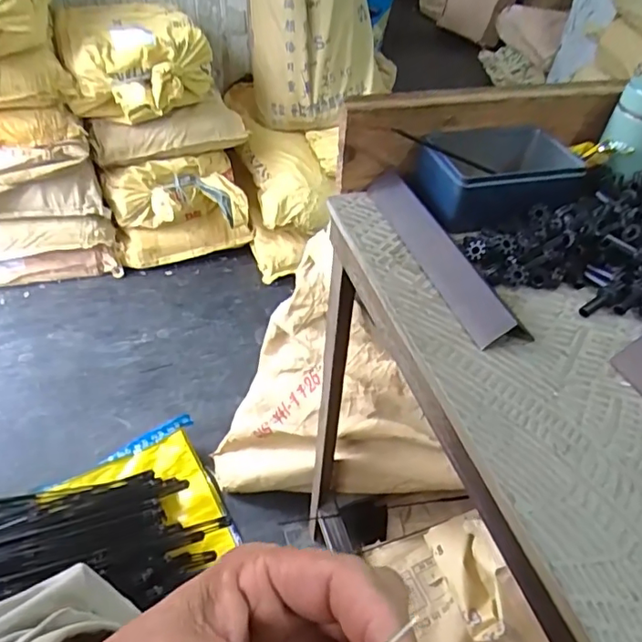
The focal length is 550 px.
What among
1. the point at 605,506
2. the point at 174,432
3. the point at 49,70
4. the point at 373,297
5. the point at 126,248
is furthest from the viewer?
the point at 126,248

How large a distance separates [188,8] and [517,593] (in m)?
1.907

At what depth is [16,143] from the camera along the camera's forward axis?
1.491m

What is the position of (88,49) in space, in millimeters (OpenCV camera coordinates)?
(-609, -712, 1434)

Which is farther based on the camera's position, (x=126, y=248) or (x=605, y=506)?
(x=126, y=248)

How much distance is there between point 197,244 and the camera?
1789mm

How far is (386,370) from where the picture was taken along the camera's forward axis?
830 mm

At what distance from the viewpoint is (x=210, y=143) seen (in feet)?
5.354

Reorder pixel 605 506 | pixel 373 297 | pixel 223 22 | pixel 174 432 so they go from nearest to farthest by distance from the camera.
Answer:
1. pixel 605 506
2. pixel 373 297
3. pixel 174 432
4. pixel 223 22

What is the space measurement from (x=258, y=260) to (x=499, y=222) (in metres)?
1.299

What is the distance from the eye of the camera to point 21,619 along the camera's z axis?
215 millimetres

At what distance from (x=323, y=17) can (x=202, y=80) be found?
1.284ft

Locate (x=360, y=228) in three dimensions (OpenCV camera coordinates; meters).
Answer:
(0.040, -0.092, 0.545)

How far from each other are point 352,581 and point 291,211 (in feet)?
5.079

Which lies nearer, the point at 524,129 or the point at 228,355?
the point at 524,129

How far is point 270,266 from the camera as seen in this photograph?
68.71 inches

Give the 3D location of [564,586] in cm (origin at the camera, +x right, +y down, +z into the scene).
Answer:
(13.7, 14.9, 30.7)

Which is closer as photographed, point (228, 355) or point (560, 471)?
point (560, 471)

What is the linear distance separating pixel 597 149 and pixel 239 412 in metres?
0.849

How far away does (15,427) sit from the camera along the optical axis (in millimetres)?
1344

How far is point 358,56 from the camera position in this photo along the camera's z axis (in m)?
1.737

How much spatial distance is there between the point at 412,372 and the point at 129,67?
135.6 centimetres

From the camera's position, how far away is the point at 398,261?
1.676ft
